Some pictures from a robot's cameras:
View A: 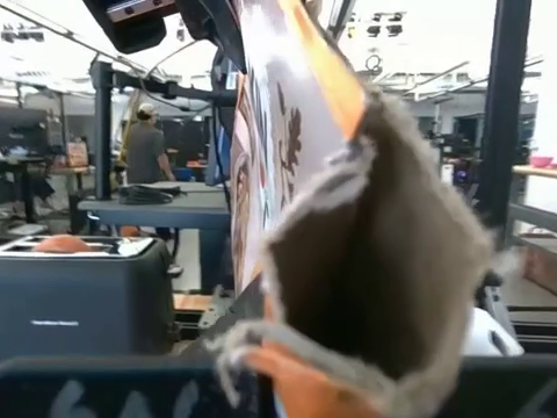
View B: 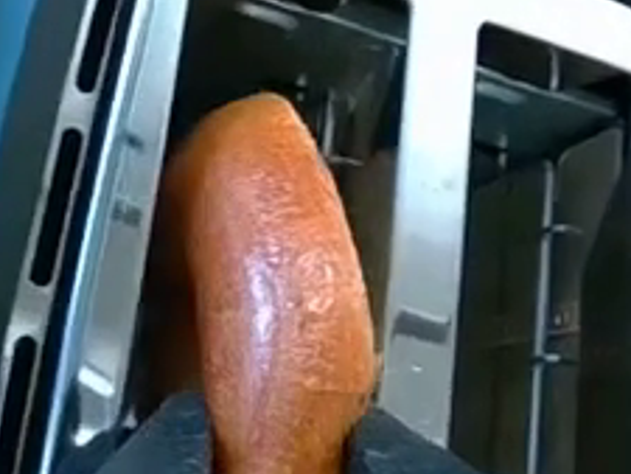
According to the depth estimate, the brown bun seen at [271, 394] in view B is 0.09 meters from the camera.
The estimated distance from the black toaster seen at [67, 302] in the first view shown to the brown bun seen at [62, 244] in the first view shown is 0.08 meters.
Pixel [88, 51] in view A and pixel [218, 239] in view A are 4.29 meters apart.
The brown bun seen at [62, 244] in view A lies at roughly 0.48 meters from the camera.
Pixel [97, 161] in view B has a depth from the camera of 0.12 meters.
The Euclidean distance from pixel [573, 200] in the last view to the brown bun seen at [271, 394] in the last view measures 0.09 meters.
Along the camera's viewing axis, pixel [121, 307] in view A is 0.45 meters out.
